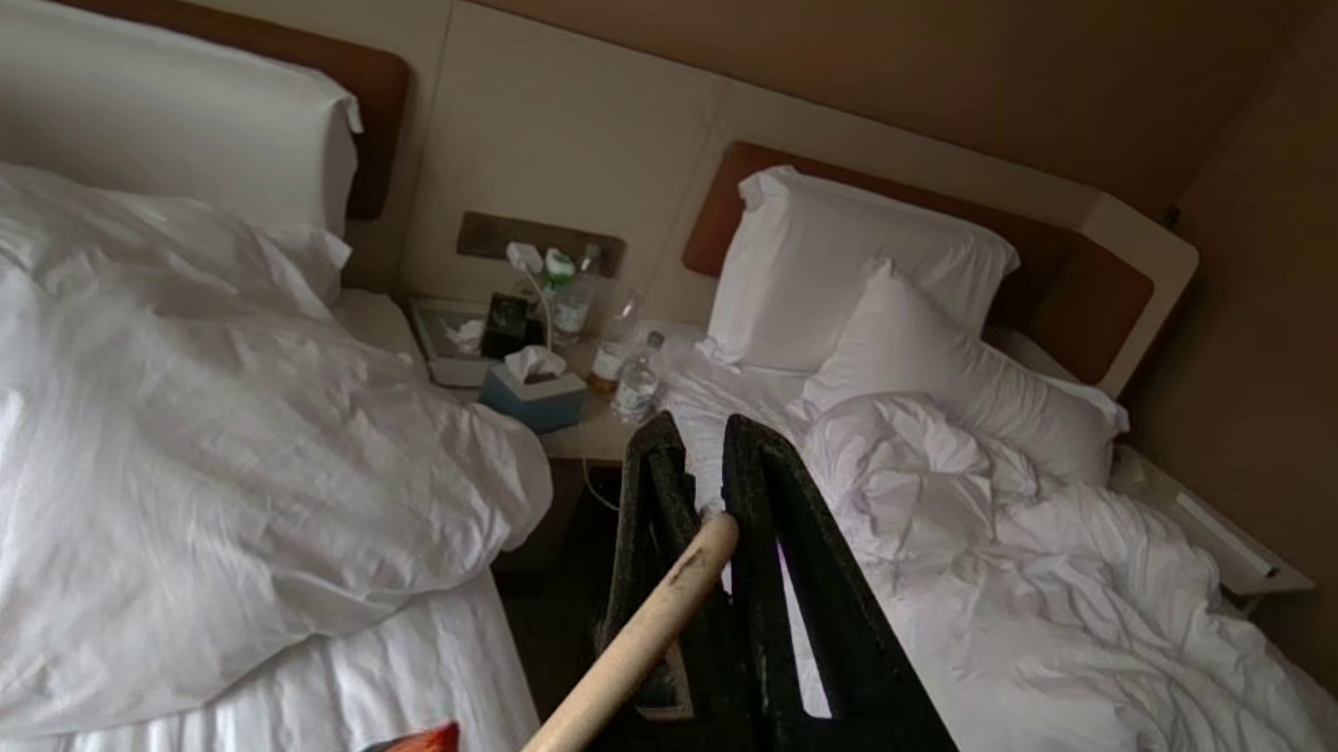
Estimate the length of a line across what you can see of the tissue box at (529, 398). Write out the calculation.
Real size: about 18.5 cm
Edge pixels: (481, 391), (582, 407)
Apparent size = sqrt((582 - 481)^2 + (407 - 391)^2) = 102 px
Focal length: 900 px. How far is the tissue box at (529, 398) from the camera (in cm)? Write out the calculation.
Depth = focal length * real size / apparent size = 900 * 18.5 / 102 = 163.2 cm
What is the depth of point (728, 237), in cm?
191.6
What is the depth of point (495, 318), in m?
1.710
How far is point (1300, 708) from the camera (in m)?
1.267
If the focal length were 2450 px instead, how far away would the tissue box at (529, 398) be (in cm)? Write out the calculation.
Depth = focal length * real size / apparent size = 2450 * 18.5 / 102 = 444.4 cm
